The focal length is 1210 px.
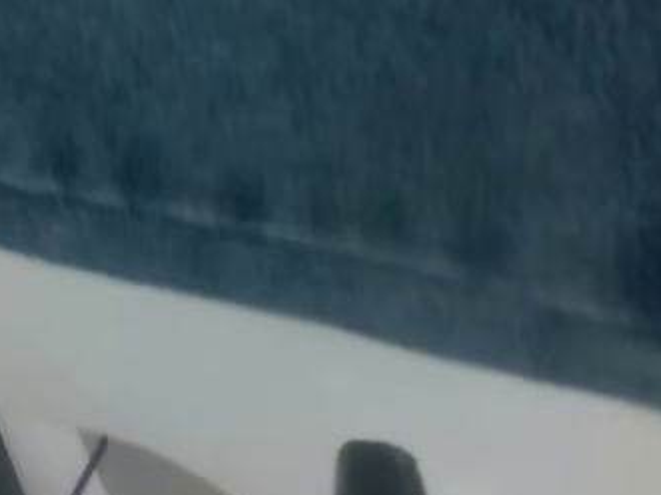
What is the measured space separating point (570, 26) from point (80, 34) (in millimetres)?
77

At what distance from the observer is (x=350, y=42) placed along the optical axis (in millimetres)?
150

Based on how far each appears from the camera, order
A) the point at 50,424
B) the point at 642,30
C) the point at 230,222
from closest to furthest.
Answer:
1. the point at 642,30
2. the point at 230,222
3. the point at 50,424

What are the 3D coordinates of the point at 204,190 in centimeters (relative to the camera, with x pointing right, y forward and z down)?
(-1.9, 17.9, -0.8)

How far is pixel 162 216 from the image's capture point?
18.9 centimetres

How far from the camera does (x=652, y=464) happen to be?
0.538ft

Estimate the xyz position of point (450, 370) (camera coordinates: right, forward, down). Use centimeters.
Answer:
(1.7, 17.5, 1.7)

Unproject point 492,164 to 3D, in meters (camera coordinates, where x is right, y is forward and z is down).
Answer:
(0.019, 0.147, -0.010)

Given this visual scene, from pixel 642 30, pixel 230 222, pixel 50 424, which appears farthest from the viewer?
pixel 50 424

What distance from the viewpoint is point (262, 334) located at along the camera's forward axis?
0.637ft

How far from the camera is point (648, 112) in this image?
0.132 metres

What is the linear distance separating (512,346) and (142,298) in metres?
0.072

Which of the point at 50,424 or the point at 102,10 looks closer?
the point at 102,10

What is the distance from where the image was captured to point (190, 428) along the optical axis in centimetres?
22.0

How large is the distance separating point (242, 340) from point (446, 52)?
73 mm

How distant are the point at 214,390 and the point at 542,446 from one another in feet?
0.201

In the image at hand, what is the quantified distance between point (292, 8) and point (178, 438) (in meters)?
0.100

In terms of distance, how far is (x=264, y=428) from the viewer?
0.679ft

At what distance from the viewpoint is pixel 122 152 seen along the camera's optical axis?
186mm

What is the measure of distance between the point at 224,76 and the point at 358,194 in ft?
0.080

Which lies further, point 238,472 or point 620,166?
point 238,472

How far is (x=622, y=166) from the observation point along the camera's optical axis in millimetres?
138

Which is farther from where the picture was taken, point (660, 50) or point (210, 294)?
point (210, 294)
